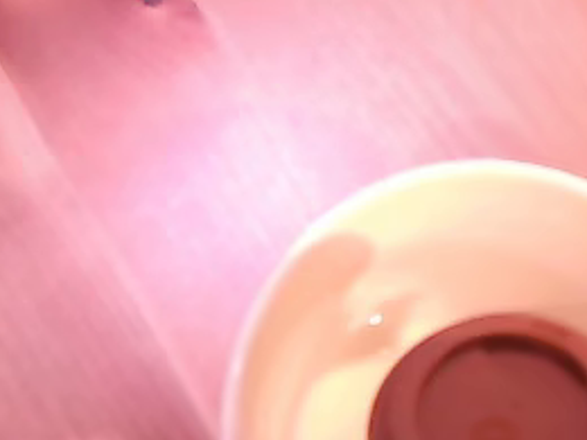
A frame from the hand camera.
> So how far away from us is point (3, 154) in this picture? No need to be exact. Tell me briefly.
Judging by eye, point (3, 154) is 24 cm from the camera.
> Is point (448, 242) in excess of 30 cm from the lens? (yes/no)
no
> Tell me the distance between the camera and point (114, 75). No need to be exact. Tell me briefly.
Point (114, 75) appears at a camera distance of 25 cm.
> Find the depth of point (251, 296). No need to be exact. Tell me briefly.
Point (251, 296) lies at roughly 23 cm from the camera.
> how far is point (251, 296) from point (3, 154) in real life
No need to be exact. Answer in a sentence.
The real-world distance between point (3, 154) and point (251, 296) is approximately 6 cm.
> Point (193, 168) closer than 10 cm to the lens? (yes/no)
no
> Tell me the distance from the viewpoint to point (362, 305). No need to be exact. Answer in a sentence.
Seen from the camera, point (362, 305) lies at a depth of 16 cm.
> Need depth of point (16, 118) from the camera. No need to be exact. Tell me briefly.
The distance from the camera to point (16, 118) is 25 cm.
